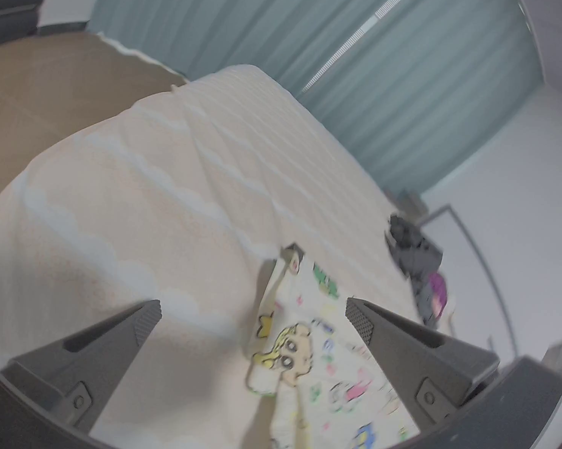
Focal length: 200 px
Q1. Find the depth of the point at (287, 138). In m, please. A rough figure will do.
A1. Roughly 0.43 metres from the viewpoint.

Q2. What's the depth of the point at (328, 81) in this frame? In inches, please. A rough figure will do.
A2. Estimated at 44 inches.

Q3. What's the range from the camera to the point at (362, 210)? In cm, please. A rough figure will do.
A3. 57 centimetres.

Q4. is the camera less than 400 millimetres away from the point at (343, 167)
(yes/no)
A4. no

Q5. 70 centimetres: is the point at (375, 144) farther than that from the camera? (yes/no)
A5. yes

